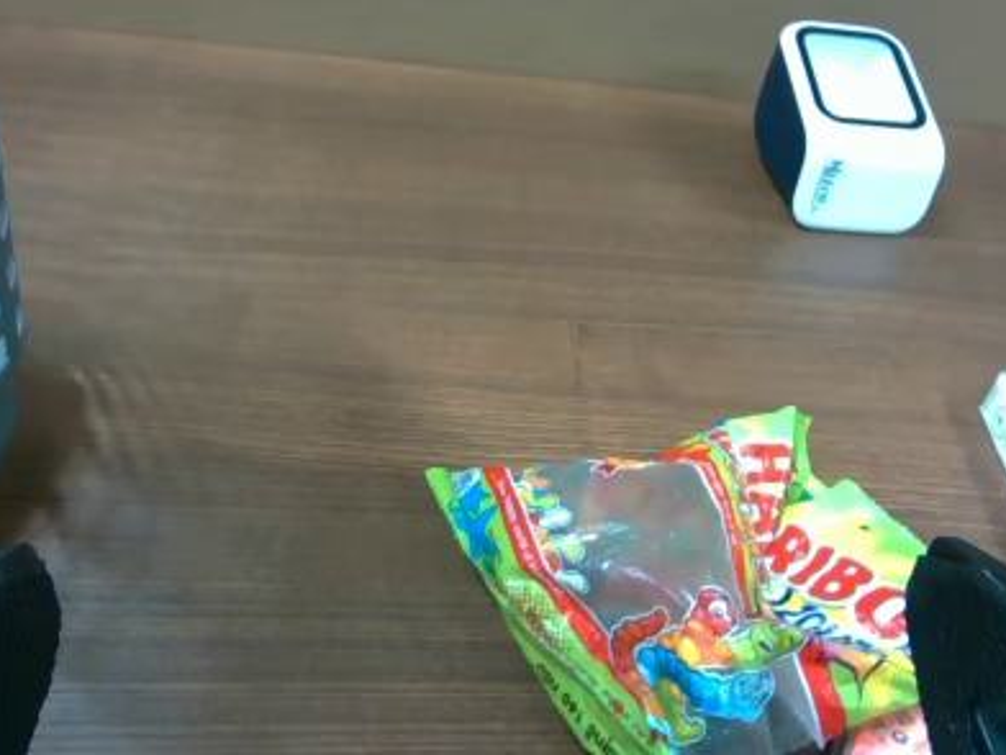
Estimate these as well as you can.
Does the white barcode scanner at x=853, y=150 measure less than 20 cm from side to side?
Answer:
yes
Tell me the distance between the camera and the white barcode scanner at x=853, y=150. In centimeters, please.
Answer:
48.1
